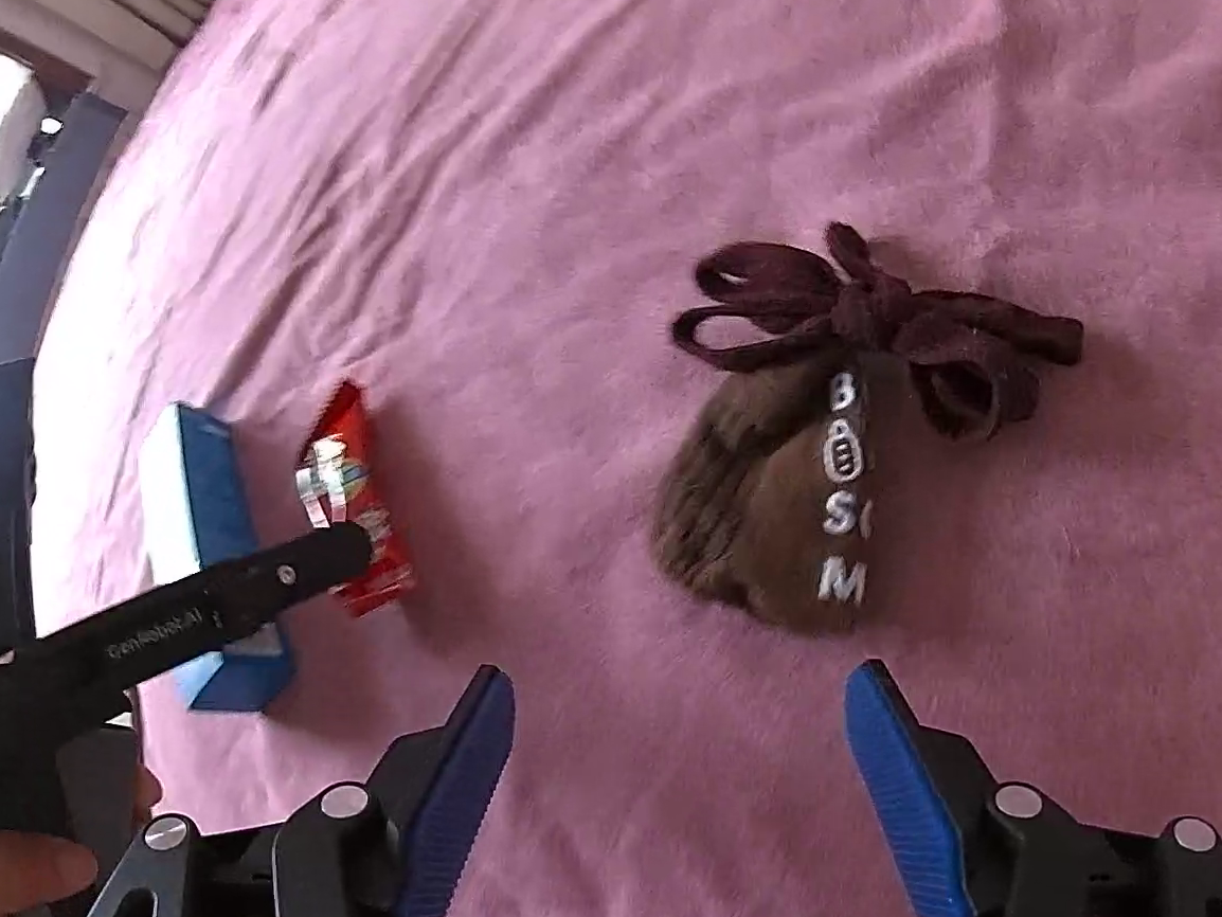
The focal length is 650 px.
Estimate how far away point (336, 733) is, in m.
0.245
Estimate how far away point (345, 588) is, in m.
0.221
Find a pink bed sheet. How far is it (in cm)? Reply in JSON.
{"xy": [1132, 72], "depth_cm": 15.1}
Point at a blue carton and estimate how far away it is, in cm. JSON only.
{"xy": [196, 511], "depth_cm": 26.1}
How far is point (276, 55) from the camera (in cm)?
47.1
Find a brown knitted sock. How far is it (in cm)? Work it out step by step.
Pixel: (761, 521)
Edge pixels: (755, 615), (770, 368)
Apparent span = √((770 − 755)² + (615 − 368)²) = 247 px
Real span ≈ 6.6 cm
Depth = focal length × real span / apparent span = 650 × 6.6 / 247 = 17.4 cm
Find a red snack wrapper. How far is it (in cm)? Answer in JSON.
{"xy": [338, 460], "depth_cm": 24.2}
